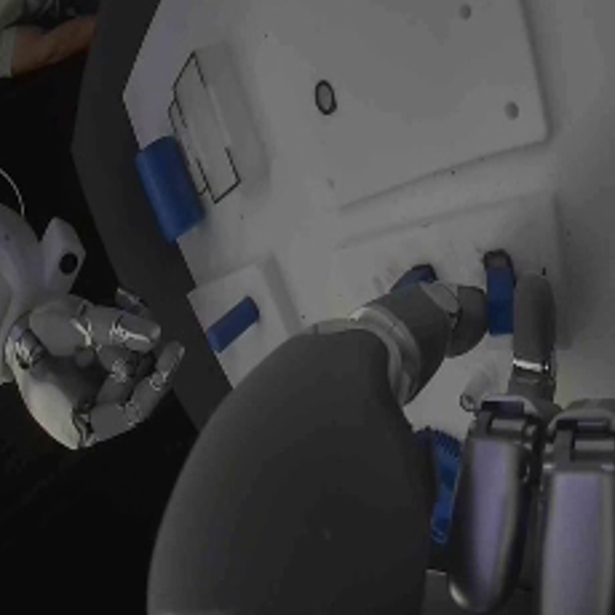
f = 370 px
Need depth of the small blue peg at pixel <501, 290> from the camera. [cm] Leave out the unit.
11.5
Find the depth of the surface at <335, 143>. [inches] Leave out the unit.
6.4
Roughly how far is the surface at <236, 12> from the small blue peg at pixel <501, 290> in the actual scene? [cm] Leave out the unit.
18.5
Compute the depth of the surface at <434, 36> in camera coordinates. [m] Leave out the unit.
0.110
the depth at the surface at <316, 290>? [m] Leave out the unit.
0.230
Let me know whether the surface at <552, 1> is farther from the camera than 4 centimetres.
yep
